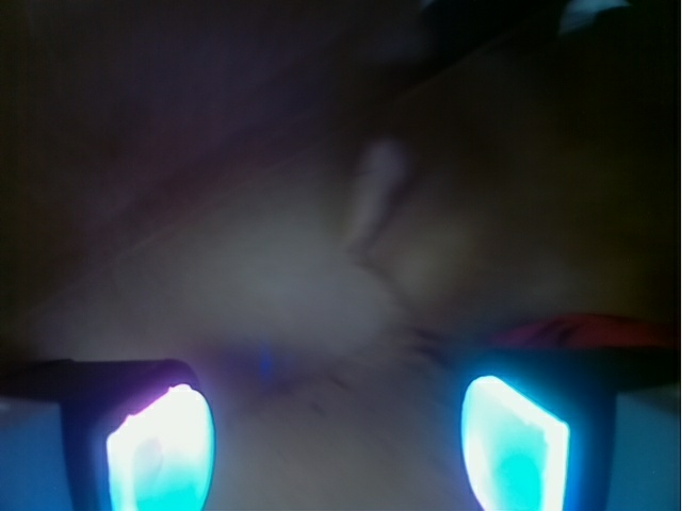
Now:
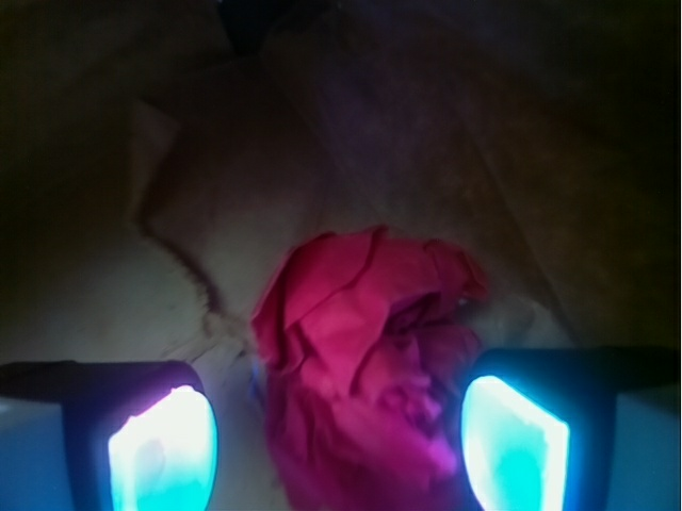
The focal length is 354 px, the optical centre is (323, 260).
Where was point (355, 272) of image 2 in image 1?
moved
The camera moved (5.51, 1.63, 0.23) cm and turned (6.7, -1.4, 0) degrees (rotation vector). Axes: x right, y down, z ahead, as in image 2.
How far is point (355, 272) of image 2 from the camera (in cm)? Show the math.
Match in image 1: it moved, so can't triangulate
Estimated depth ≈ 6.0 cm
